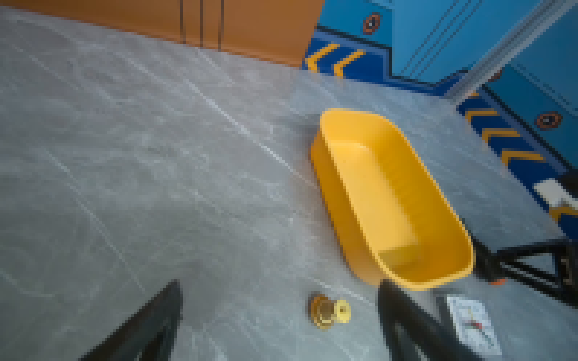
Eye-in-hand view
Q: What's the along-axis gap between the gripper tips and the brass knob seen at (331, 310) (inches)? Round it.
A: The brass knob seen at (331, 310) is 2 in ahead.
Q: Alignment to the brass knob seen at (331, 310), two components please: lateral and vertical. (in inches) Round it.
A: 2 in to the right and 4 in down.
